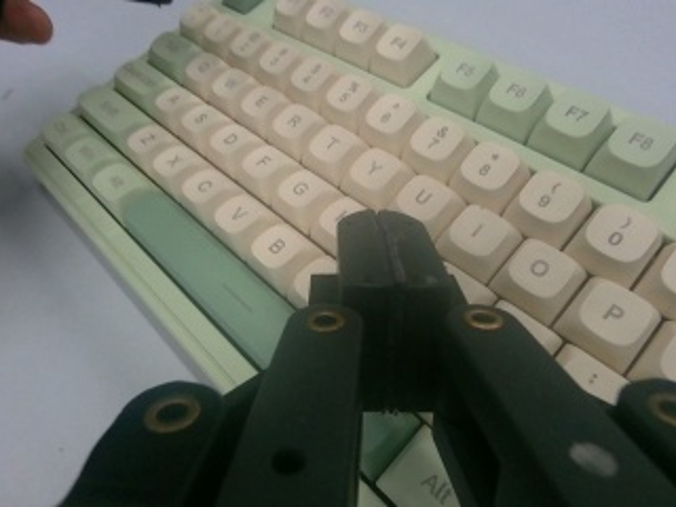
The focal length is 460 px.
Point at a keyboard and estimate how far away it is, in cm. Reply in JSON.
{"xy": [296, 113], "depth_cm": 16.1}
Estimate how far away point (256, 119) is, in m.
0.165
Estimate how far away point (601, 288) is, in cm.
10.9
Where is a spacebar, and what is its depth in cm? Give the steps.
Location: (237, 301)
Edges: (188, 293), (228, 252)
Size in the image = sqrt((228 - 188)^2 + (293 - 252)^2) = 57 px
True size: about 1.7 cm
Distance = focal length * true size / size in the image = 460 * 1.7 / 57 = 13.7 cm
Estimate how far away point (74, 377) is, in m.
0.157
